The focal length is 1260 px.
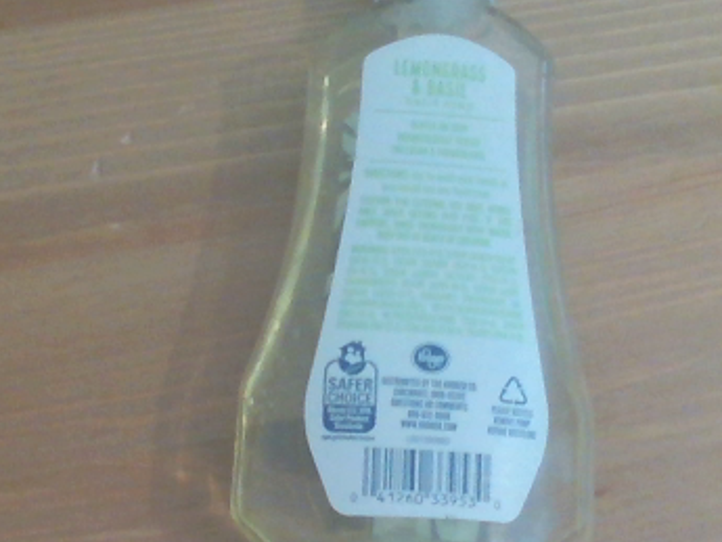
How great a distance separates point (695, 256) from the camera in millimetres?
318

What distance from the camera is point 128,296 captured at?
0.31 meters

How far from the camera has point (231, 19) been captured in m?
0.33

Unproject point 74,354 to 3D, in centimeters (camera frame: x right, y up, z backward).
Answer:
(-6.9, -2.0, -30.1)

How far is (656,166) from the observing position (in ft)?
1.06

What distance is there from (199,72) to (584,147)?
100 millimetres

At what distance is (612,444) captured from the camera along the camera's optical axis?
0.30 metres

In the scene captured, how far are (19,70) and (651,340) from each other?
0.17 meters

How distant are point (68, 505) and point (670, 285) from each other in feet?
0.51

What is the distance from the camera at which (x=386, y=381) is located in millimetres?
265

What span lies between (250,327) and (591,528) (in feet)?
0.31

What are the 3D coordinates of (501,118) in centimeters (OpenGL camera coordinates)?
(3.2, 3.5, -28.9)

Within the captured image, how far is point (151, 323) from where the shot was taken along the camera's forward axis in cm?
30.5

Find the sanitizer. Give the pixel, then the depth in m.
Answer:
[421, 268], 0.273 m

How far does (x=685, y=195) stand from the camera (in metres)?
0.32
